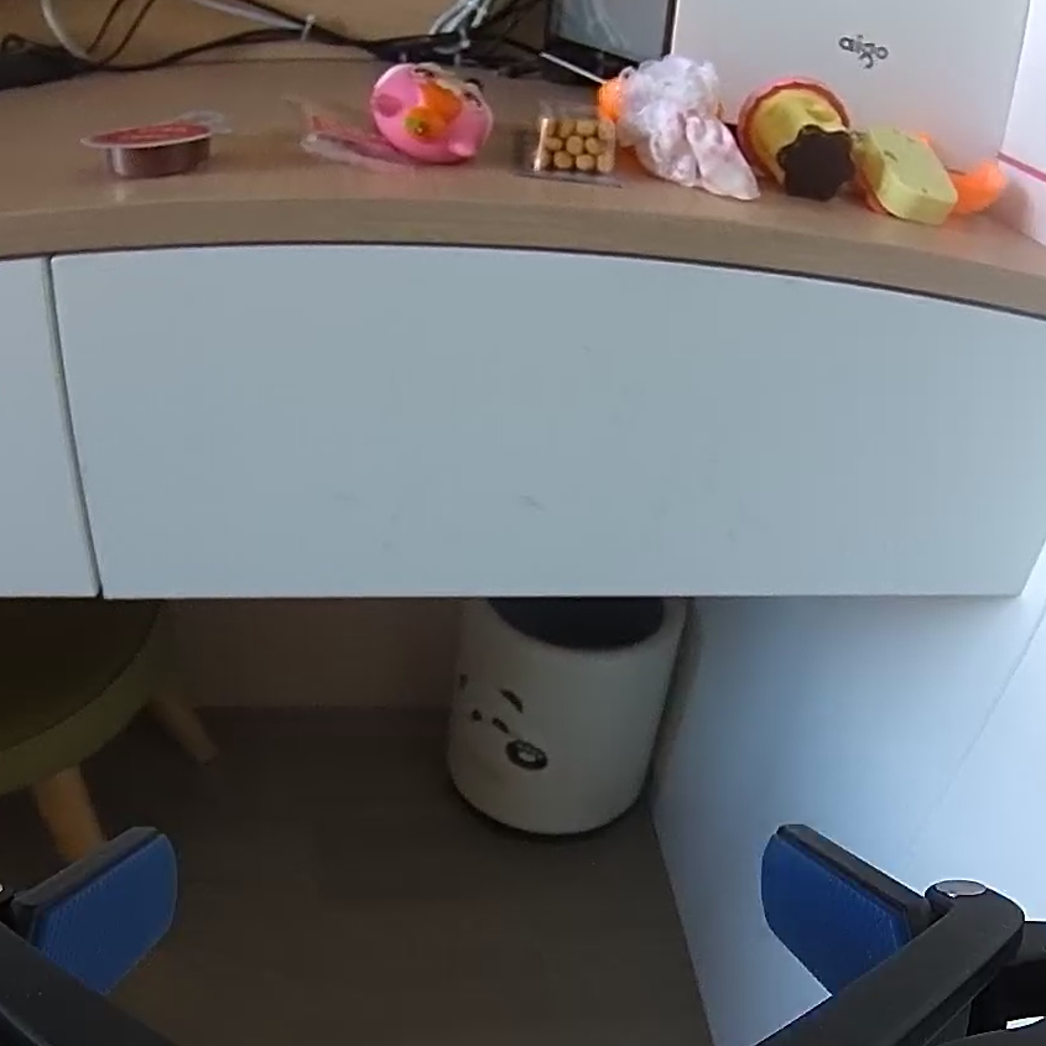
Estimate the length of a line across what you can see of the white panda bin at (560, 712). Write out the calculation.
True size ≈ 22.3 cm
Edge pixels: (452, 699), (659, 724)
Apparent size = √((659 − 452)² + (724 − 699)²) = 209 px
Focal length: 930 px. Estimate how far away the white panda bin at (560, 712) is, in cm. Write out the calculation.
Distance = focal length × true size ÷ apparent size = 930 × 22.3 ÷ 209 = 99.2 cm
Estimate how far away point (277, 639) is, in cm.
110.6
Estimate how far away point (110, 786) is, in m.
1.046
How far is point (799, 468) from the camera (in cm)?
37.7
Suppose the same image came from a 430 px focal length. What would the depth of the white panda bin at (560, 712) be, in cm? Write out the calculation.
Distance = focal length × true size ÷ apparent size = 430 × 22.3 ÷ 209 = 45.9 cm
